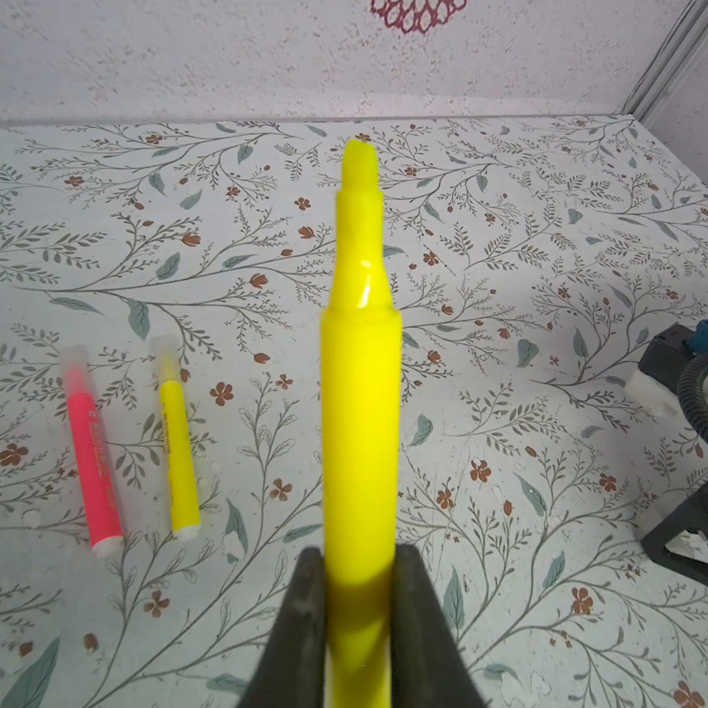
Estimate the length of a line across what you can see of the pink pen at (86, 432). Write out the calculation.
Actual size ≈ 13.6 cm
Edge pixels: (70, 347), (109, 555)
Size in the image = sqrt((109 - 70)^2 + (555 - 347)^2) = 212 px
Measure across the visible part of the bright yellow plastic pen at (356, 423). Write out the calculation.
Actual size ≈ 1.3 cm
Edge pixels: (322, 423), (397, 424)
Size in the image = sqrt((397 - 322)^2 + (424 - 423)^2) = 75 px
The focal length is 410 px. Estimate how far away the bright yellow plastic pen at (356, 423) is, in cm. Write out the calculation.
Depth = focal length * actual size / size in the image = 410 * 1.3 / 75 = 7.1 cm
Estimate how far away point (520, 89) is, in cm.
63.9
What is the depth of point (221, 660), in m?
0.224
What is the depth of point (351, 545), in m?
0.078
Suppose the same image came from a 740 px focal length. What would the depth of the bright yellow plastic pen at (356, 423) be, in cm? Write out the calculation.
Depth = focal length * actual size / size in the image = 740 * 1.3 / 75 = 12.8 cm
